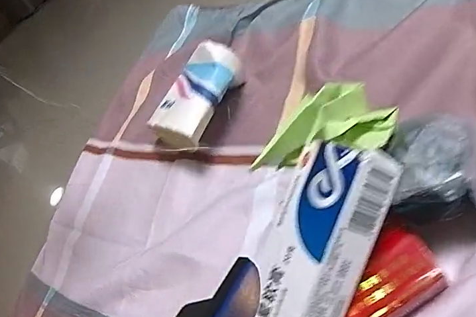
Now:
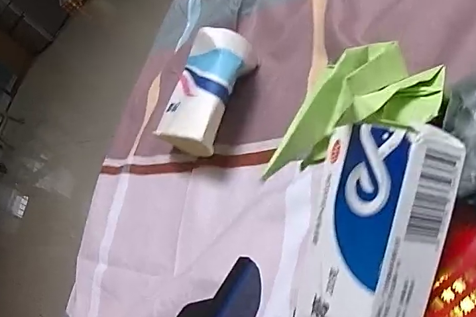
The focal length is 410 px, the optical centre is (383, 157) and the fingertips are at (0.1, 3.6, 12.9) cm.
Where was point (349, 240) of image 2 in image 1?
[306, 224]
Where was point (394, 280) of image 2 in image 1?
[336, 258]
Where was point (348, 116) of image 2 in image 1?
[319, 136]
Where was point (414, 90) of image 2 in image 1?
[371, 124]
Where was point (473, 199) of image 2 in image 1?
[401, 207]
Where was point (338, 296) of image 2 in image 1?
[292, 266]
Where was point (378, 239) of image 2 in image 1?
[327, 226]
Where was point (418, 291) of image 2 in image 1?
[353, 270]
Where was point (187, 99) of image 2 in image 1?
[181, 100]
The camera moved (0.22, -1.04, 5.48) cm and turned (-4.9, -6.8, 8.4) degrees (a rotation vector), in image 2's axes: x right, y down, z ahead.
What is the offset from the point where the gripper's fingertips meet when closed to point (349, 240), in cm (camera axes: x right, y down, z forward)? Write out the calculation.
In image 1: (306, 224)
Lens distortion: small
Corrected for the turn = (306, 224) rotated by (4.9, 6.8, -8.4) degrees = (364, 195)
Shift in y = 195 − 240 = -45 px
Pixels from centre = 195 − 157 = 38 px
Depth = (focal length × move down − pixels from centre × move ahead) ÷ shift = (410 × (-1.04) − 38 × 5.48) ÷ (-45) = (-426.4 − 208.24) ÷ (-45) = -634.64 ÷ (-45) = 14.1 cm
Right of the camera = (x − centre x) × depth ÷ focal length = (349 − 383) × 14.1 ÷ 410 = -1.2 cm
Down from the camera = (y − centre y) × depth ÷ focal length = (240 − 157) × 14.1 ÷ 410 = 2.9 cm
From the fingertips = (right, down, depth) − fingertips = (-1.2, 2.9, 14.1) − (0.1, 3.6, 12.9) = (-1.3, -0.7, 1.2) cm
Between the fingers? maybe
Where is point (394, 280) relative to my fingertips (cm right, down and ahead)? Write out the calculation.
In image 1: (336, 258)
Lens distortion: small
Corrected for the turn = (336, 258) rotated by (4.9, 6.8, -8.4) degrees = (397, 223)
Shift in y = 223 − 280 = -57 px
Pixels from centre = 223 − 157 = 66 px
Depth = (focal length × move down − pixels from centre × move ahead) ÷ shift = (410 × (-1.04) − 66 × 5.48) ÷ (-57) = (-426.4 − 361.68) ÷ (-57) = -788.08 ÷ (-57) = 13.8 cm
Right of the camera ≈ 0.4 cm
Down from the camera ≈ 4.3 cm
From the fingertips = (right, down, depth) − fingertips = (0.4, 4.3, 13.8) − (0.1, 3.6, 12.9) = (0.3, 0.7, 0.9) cm
Between the fingers? maybe
